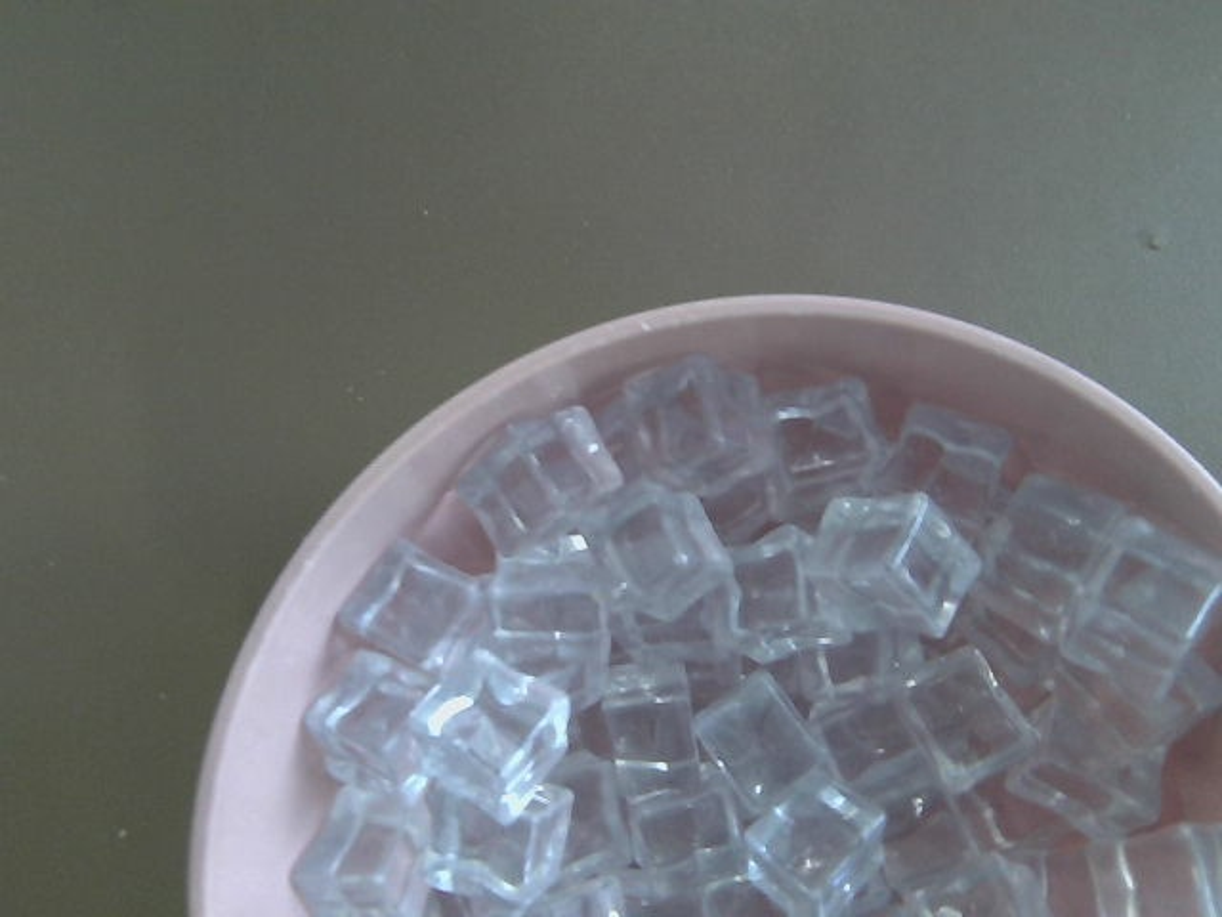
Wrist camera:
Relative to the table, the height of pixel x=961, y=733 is 5.7 cm.
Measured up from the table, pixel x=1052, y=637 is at 6.9 cm.
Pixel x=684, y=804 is 5.2 cm above the table.
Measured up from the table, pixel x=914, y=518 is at 7.2 cm.
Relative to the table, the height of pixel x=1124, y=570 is 7.9 cm.
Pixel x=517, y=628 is 6.1 cm above the table.
